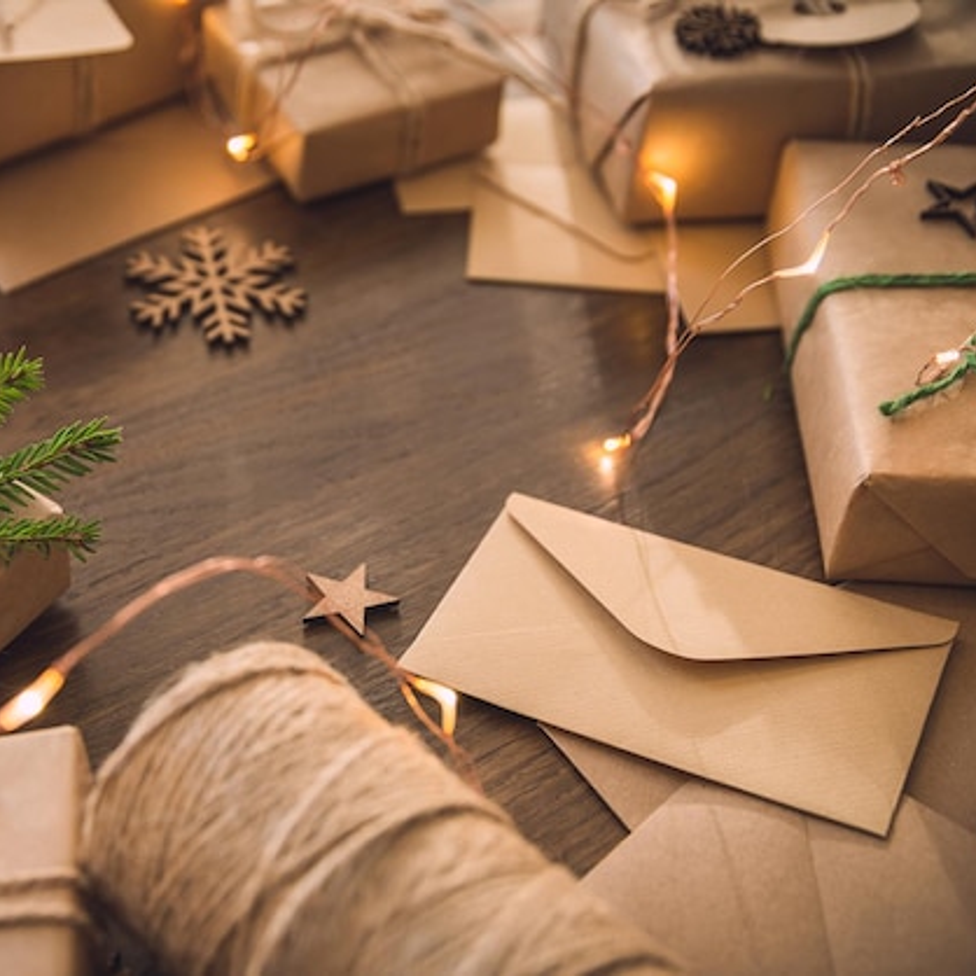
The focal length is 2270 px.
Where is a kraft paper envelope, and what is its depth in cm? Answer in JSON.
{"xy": [692, 659], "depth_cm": 72.8}
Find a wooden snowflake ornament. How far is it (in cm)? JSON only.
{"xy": [215, 286], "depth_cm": 84.0}
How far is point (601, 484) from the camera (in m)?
0.79
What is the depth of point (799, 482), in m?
0.79
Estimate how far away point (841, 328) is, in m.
0.77
